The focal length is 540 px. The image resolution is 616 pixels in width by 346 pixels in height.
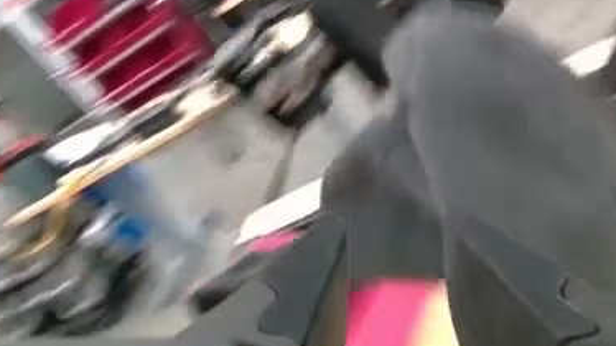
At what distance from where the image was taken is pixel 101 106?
4882 mm

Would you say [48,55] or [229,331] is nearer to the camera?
[229,331]

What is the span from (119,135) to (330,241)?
2.50 metres

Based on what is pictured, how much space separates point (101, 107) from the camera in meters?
4.88

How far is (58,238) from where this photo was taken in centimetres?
290.1

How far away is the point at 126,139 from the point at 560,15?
2298 millimetres

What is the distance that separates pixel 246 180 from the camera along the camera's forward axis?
133.07 inches

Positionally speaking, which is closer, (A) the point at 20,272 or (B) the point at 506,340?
(B) the point at 506,340

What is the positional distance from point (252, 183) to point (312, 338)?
10.575 feet

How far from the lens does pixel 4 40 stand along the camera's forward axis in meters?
4.66

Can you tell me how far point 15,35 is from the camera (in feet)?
15.32

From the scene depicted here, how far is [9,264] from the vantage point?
2.85 metres

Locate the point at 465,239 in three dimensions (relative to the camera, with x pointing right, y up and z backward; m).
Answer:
(0.027, -0.011, -0.089)

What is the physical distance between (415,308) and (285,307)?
1.623ft

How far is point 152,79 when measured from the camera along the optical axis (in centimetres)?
486.5

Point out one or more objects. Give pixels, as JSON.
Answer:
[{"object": "held hat", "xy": [527, 188]}]

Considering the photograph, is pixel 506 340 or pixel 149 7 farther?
pixel 149 7

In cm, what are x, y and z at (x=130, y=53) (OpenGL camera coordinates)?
(-154.4, 105.6, -476.7)
